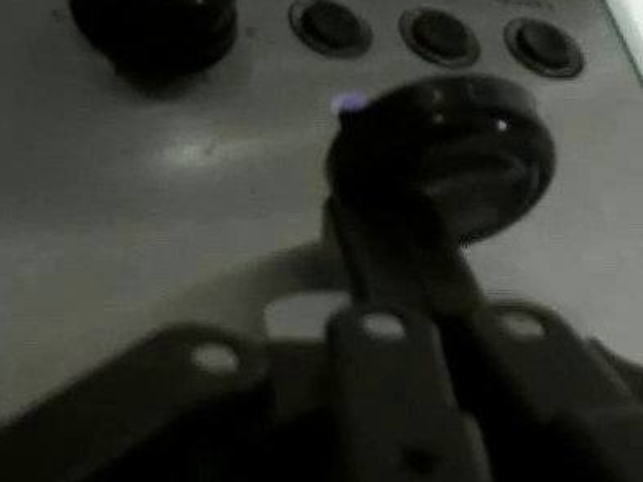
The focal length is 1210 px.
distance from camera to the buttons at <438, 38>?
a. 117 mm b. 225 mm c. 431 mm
b
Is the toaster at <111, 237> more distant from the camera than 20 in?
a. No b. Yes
a
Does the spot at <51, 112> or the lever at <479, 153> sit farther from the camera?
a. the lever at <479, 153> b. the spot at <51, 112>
b
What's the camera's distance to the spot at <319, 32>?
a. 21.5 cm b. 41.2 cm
a
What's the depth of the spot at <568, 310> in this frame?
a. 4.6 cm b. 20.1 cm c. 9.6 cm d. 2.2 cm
b
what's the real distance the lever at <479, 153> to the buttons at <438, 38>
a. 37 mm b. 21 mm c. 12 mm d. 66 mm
d
